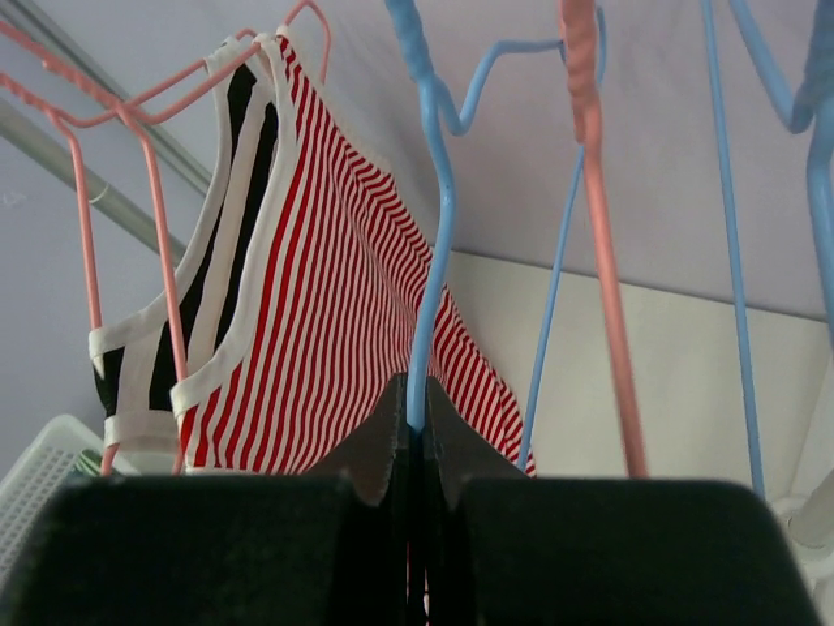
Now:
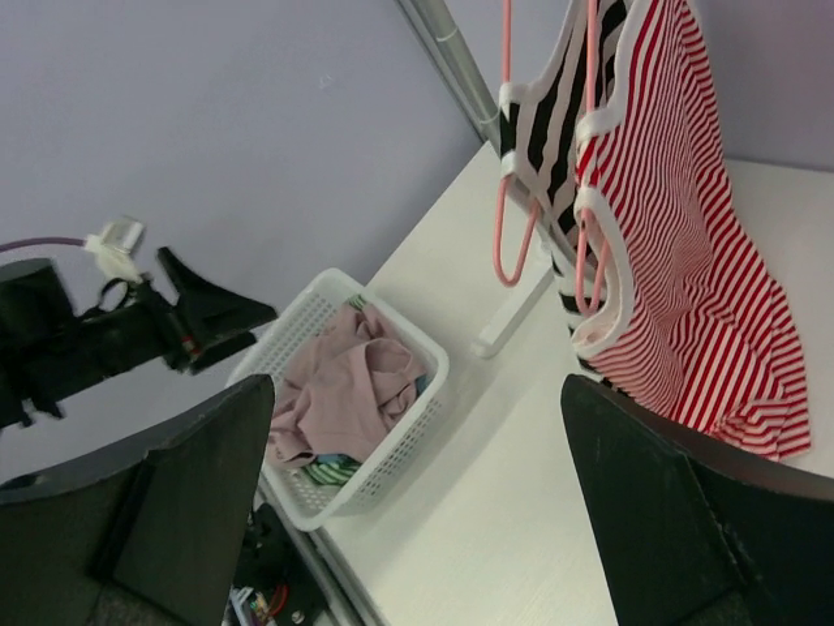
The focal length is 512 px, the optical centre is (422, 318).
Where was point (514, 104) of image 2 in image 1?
[111, 353]
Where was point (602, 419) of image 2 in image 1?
on the gripper
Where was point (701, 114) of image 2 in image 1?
[403, 249]
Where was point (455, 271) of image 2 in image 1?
hidden
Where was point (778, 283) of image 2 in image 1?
[509, 389]
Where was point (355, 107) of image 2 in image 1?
[67, 220]
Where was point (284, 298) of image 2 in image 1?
[8, 452]
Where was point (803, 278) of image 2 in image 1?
[529, 379]
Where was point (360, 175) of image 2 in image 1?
hidden
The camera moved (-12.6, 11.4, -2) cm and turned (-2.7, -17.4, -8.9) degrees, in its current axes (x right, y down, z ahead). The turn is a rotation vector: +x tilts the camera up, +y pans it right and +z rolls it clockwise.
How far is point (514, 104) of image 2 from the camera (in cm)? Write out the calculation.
Same point in image 1: (111, 353)
Lens distortion: small
Corrected for the turn = (111, 353) rotated by (2.7, 17.4, 8.9) degrees = (295, 294)
Disparity in x = 295 - 514 = -219 px
Pixels from centre = 295 - 422 = -127 px
Depth = (focal length × move right - pixels from centre × move ahead) / disparity = (512 × (-12.6) - (-127) × (-2)) / (-219) = (-6451.2 - 254) / (-219) = -6705.2 / (-219) = 30.6 cm
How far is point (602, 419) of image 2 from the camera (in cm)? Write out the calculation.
Same point in image 1: it moves with the camera, so can't triangulate
Estimated depth ≈ 11.6 cm
